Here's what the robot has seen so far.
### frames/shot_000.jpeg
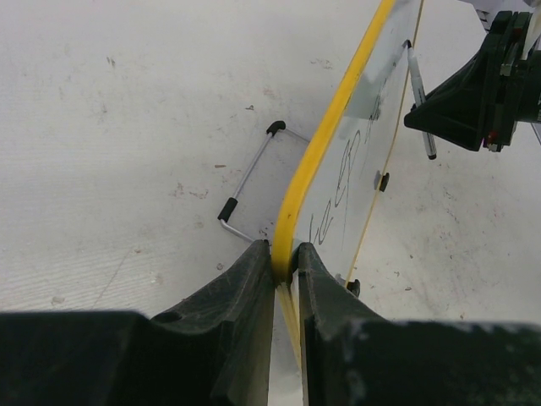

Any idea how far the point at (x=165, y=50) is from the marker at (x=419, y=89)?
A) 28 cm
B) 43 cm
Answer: A) 28 cm
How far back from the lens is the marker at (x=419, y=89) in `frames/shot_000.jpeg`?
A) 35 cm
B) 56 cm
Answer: A) 35 cm
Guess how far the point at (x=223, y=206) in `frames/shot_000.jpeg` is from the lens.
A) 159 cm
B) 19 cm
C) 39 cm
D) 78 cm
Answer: C) 39 cm
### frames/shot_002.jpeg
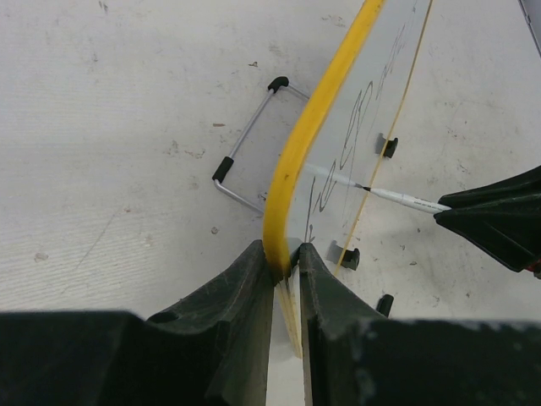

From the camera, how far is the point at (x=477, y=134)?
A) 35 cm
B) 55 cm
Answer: B) 55 cm
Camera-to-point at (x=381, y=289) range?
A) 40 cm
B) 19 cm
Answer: A) 40 cm
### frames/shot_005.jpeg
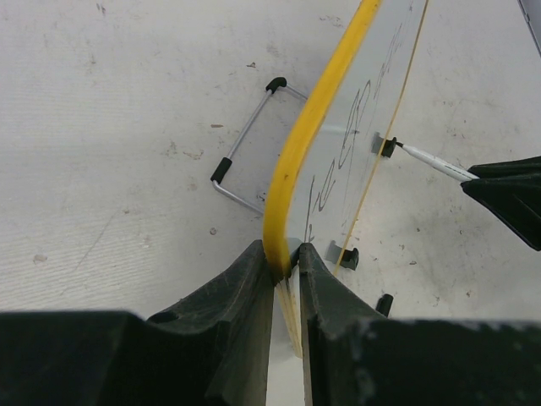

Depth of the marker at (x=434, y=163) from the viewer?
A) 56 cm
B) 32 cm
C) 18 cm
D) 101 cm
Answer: B) 32 cm
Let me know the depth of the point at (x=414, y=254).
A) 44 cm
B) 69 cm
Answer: A) 44 cm
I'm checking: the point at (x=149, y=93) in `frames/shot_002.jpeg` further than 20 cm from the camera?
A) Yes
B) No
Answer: A) Yes
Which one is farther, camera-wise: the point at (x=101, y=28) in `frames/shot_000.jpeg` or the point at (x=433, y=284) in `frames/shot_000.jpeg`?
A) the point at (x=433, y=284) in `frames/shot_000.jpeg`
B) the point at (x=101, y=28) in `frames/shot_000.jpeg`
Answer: A) the point at (x=433, y=284) in `frames/shot_000.jpeg`
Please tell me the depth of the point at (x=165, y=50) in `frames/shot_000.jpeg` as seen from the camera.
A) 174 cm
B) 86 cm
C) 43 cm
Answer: C) 43 cm
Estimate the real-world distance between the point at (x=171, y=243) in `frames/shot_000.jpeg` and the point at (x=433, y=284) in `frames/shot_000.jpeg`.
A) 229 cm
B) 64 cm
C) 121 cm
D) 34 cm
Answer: D) 34 cm
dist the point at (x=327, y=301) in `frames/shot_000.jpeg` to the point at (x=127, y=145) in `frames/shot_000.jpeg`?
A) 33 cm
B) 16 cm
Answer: A) 33 cm
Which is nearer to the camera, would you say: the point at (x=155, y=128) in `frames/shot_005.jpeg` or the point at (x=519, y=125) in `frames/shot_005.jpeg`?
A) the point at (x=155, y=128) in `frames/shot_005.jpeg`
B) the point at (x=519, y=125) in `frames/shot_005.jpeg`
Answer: A) the point at (x=155, y=128) in `frames/shot_005.jpeg`
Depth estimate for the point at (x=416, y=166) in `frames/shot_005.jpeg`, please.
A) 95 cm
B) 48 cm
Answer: B) 48 cm
